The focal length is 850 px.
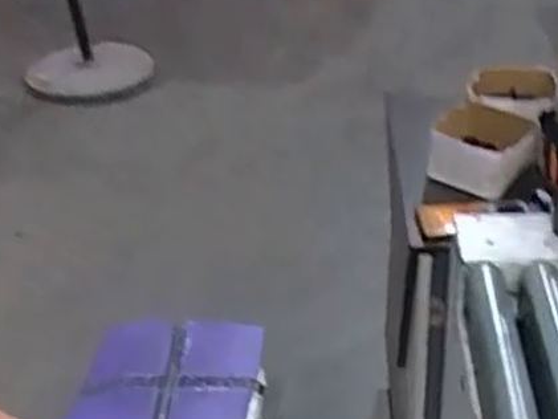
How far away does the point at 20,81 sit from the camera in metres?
2.813

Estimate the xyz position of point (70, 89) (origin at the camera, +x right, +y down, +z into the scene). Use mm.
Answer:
(-576, -335, 2711)

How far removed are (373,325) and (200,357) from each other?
0.515 meters

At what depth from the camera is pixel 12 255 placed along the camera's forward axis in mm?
2387

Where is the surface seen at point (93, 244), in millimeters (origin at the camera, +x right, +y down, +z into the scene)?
(-464, 99, 2372)

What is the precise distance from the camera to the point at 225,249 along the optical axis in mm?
2279

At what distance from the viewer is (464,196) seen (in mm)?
1223

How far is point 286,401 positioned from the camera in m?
1.978

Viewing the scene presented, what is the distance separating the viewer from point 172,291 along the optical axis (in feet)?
7.410

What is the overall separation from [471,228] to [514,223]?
57mm

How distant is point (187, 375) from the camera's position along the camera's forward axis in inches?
55.09

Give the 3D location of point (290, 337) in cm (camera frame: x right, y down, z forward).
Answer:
(3.0, 29.9, 201.2)

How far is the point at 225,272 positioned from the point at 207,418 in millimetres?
866

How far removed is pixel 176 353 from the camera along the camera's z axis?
1.455 metres

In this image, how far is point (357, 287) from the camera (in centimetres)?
190.2

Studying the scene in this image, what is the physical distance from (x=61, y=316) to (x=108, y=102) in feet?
2.085
